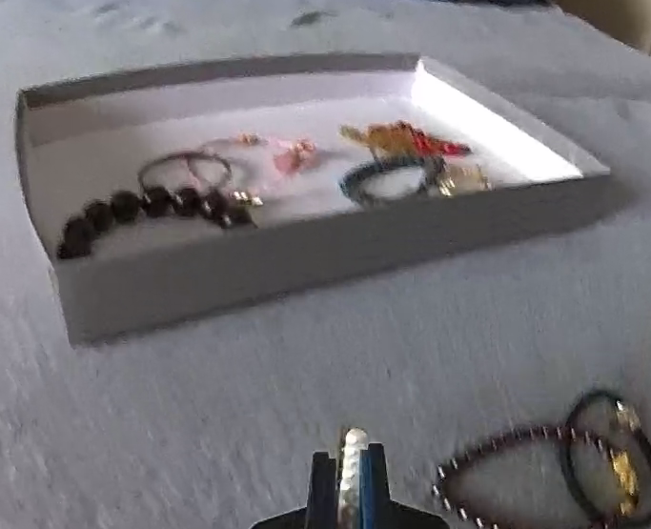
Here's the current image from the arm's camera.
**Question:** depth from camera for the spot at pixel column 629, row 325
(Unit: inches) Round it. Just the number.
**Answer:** 10

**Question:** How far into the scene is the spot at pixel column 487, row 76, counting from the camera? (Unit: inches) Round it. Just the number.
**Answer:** 22

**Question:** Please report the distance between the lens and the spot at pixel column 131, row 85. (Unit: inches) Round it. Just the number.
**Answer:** 13

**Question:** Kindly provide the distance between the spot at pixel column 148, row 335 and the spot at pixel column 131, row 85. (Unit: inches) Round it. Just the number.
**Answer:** 8

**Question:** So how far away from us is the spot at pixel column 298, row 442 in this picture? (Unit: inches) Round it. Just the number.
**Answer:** 7

